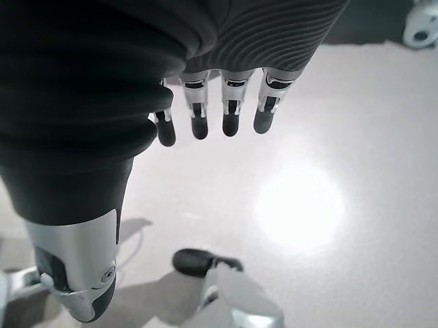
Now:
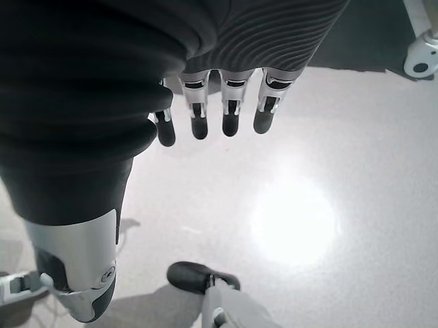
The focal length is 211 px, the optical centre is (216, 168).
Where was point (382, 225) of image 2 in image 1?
[384, 202]
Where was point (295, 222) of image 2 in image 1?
[296, 204]
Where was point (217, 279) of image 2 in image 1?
[220, 263]
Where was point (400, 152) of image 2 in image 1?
[400, 127]
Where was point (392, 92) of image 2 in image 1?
[391, 65]
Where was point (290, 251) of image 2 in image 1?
[291, 232]
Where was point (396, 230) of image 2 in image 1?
[398, 206]
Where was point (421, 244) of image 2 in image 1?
[424, 219]
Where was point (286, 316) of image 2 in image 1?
[290, 295]
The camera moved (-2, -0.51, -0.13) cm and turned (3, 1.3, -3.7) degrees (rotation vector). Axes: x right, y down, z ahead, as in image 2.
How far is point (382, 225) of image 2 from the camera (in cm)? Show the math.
Same point in image 1: (384, 202)
Lens distortion: small
Without the rotation = (384, 202) rotated by (-3, -1.3, 3.7) degrees = (375, 223)
Shift in x = 375 - 382 = -7 px, too small to triangulate
Depth by eye: about 57.6 cm
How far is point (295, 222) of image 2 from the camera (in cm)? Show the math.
Same point in image 1: (296, 204)
Lens distortion: small
Without the rotation = (296, 204) rotated by (-3, -1.3, 3.7) degrees = (289, 220)
Shift in x = 289 - 295 = -6 px, too small to triangulate
Depth by eye: about 58.9 cm
